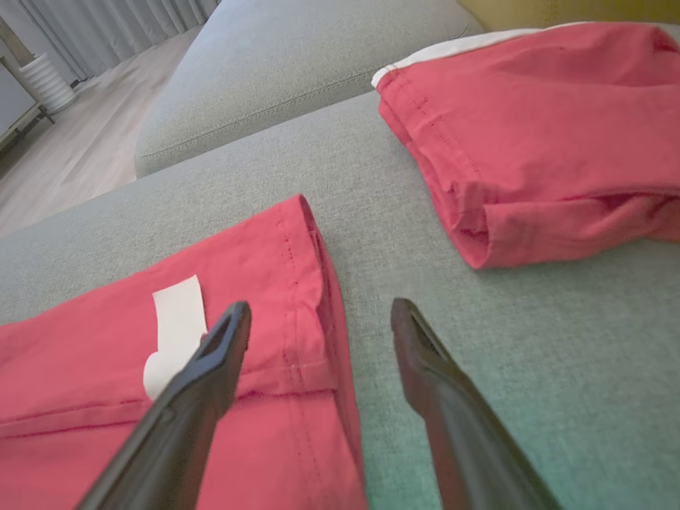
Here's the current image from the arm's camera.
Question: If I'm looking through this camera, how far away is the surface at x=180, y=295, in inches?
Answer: 7

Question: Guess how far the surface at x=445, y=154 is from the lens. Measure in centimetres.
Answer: 17

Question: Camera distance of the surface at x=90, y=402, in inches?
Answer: 6

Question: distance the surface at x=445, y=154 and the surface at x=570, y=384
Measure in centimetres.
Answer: 11

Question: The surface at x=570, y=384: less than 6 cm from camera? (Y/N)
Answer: N

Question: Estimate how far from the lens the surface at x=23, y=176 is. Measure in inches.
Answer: 73

